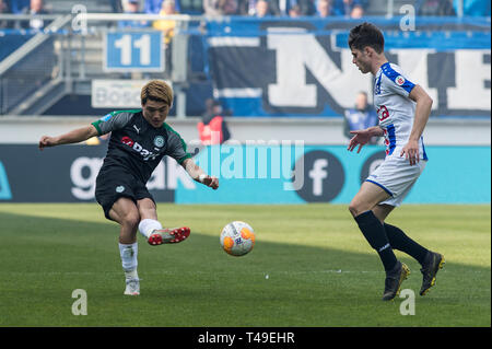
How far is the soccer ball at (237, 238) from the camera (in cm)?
730.1
